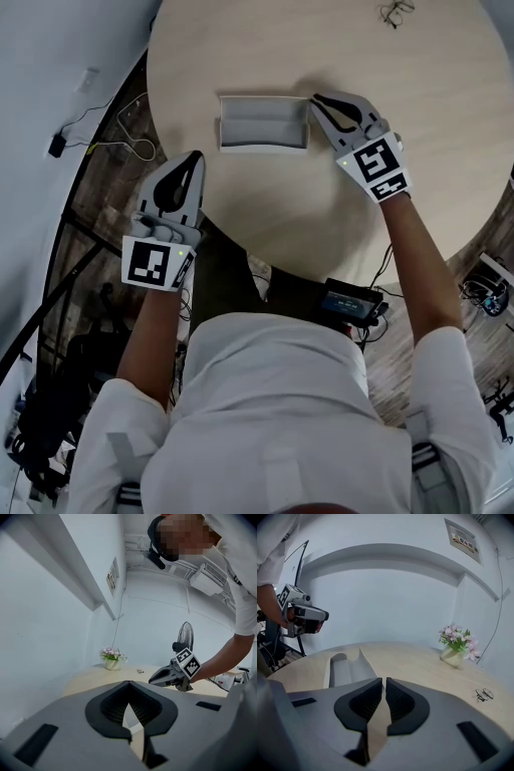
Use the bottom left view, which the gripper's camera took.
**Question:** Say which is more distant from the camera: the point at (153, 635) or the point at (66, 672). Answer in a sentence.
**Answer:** I think the point at (153, 635).

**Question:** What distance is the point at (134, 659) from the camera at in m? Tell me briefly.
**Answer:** 1.66 meters.

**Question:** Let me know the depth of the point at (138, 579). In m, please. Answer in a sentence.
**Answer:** I'd say 1.73 meters.

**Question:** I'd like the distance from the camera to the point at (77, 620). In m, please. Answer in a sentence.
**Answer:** It's roughly 0.68 meters from the lens.

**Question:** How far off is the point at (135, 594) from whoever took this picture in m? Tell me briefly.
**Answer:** Close to 1.72 meters.

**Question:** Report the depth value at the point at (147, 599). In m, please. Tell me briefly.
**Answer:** Roughly 1.71 meters.

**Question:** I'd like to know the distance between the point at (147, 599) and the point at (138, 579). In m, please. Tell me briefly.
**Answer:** Just about 0.71 meters.

